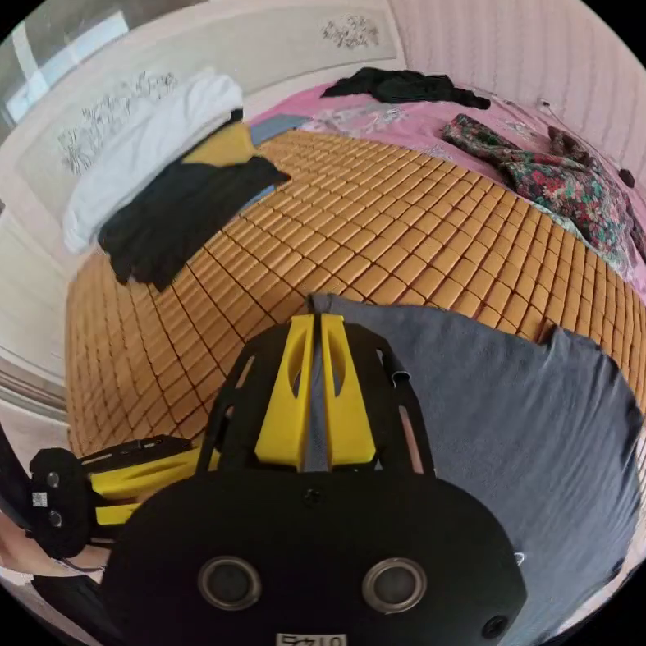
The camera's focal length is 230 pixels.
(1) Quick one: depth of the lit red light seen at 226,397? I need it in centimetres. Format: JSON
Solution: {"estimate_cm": null}
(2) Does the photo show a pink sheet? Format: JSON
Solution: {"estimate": true}
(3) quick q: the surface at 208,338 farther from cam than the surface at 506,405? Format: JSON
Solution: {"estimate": true}
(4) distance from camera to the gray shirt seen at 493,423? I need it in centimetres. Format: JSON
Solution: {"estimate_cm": 15.4}
